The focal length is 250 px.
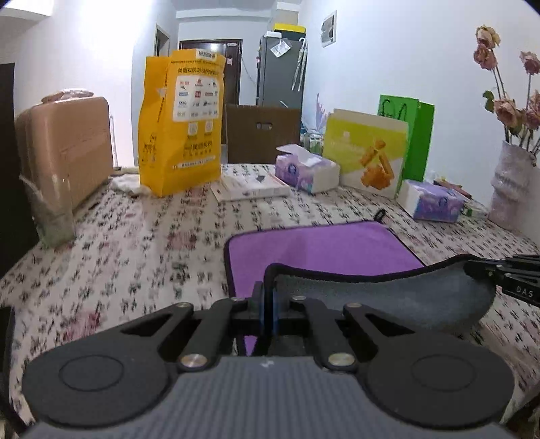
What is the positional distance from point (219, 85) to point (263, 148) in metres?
0.810

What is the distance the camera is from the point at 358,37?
1.392m

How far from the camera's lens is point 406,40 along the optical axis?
3.038 ft

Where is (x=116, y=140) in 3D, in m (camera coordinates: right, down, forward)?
(-1.717, -0.965, 2.367)

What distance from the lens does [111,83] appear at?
2028mm

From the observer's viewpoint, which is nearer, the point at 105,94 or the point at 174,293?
the point at 174,293

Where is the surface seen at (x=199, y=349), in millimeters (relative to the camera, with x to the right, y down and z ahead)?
(-19, 35, 63)

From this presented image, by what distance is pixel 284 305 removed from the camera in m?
0.102

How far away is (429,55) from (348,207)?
1005 millimetres

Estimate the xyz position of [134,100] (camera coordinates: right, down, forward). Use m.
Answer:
(-1.514, -1.418, 2.308)

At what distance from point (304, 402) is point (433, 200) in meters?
0.553

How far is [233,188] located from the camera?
50.5cm

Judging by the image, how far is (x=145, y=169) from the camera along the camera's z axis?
0.517 metres

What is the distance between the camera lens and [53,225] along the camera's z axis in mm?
307

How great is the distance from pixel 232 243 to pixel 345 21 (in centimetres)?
220.1

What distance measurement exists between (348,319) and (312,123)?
282.6cm

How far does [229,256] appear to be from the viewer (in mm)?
333

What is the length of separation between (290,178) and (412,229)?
12.11 inches

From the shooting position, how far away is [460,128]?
2.440 feet

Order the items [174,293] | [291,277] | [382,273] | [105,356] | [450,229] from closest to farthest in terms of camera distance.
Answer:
[105,356] → [291,277] → [174,293] → [382,273] → [450,229]

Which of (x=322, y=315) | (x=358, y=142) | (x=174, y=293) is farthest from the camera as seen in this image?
(x=358, y=142)

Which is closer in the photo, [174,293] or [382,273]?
[174,293]
